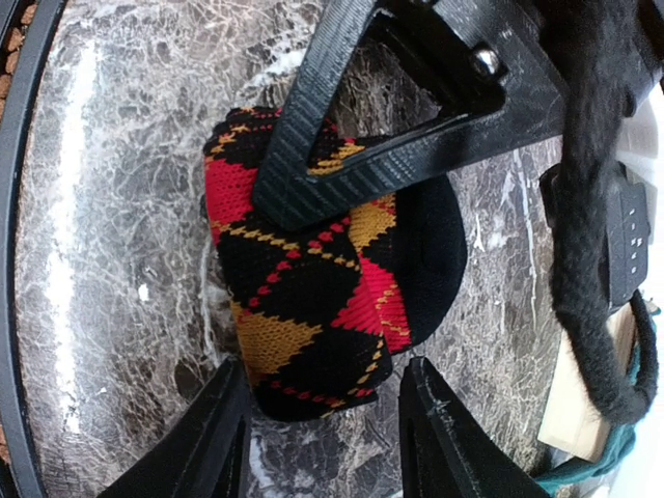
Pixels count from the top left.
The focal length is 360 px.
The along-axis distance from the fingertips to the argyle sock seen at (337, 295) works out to 18 mm.
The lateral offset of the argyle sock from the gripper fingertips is 3 mm right.
